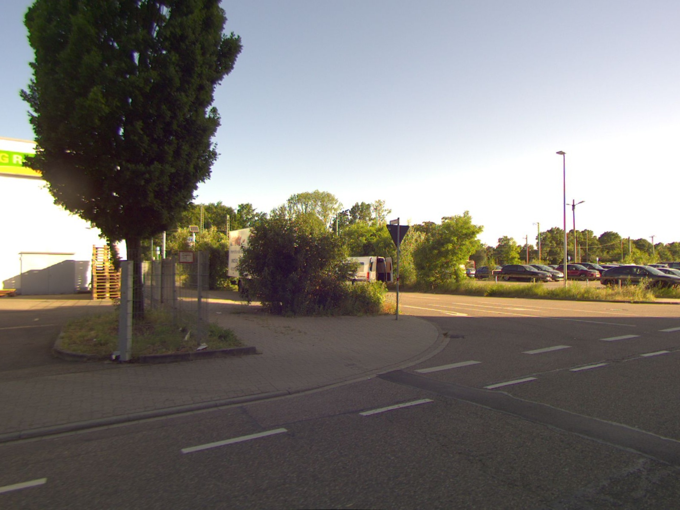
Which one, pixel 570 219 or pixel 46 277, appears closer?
pixel 46 277

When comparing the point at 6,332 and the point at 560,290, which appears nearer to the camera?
the point at 6,332

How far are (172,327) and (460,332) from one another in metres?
7.03

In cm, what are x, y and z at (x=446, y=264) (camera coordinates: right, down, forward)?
(830, 72, 3279)

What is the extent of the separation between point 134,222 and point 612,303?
1947 cm

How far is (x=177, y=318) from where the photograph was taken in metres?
9.57

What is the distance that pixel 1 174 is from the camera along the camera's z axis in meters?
22.3

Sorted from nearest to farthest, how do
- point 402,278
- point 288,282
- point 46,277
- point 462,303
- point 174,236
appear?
1. point 288,282
2. point 462,303
3. point 46,277
4. point 174,236
5. point 402,278

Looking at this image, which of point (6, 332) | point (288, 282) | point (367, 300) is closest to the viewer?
point (6, 332)

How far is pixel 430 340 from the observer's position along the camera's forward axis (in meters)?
9.67

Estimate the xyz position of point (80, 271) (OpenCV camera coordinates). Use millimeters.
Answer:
(-14924, 932, 24102)

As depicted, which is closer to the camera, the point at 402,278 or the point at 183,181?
the point at 183,181

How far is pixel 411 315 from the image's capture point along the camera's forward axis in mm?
13770

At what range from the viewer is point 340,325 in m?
11.3

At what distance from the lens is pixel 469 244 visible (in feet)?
100

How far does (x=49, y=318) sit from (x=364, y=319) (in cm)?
883

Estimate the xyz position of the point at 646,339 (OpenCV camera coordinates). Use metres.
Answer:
(6.76, 1.79, 9.22)

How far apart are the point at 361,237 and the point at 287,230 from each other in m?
24.4

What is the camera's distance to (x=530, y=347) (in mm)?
8581

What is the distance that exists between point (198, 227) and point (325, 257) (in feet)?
52.1

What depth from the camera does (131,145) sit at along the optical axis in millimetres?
8949

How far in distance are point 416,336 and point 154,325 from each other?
5915mm

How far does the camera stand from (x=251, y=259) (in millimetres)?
14535
